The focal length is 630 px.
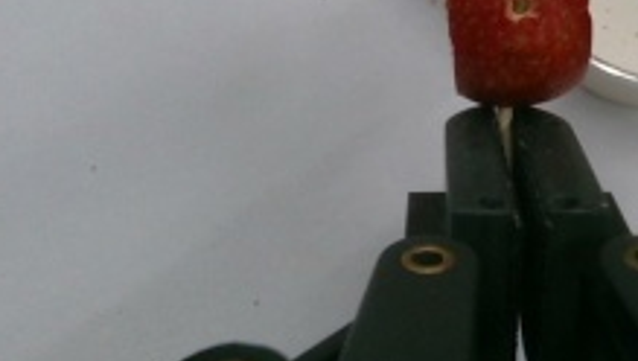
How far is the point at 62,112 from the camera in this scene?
0.543 ft

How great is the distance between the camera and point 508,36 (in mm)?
82

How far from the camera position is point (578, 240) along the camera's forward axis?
7.0cm

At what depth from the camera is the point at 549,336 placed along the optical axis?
0.07 meters

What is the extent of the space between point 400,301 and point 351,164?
0.09 m

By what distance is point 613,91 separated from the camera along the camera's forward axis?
0.14 metres

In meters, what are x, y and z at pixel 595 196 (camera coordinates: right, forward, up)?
(0.033, 0.072, -0.002)

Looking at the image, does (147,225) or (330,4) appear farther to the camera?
(330,4)

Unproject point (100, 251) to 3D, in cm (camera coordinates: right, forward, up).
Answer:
(-4.5, 14.8, -1.5)

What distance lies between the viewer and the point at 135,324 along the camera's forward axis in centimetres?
13.9

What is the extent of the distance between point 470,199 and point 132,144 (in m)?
0.10

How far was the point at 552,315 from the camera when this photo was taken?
0.07m

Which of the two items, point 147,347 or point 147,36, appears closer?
point 147,347

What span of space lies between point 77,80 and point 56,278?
0.169 ft

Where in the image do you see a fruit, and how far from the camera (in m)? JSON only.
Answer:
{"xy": [517, 1], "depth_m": 0.081}

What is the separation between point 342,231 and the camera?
0.469 ft

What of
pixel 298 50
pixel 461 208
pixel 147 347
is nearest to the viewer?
pixel 461 208
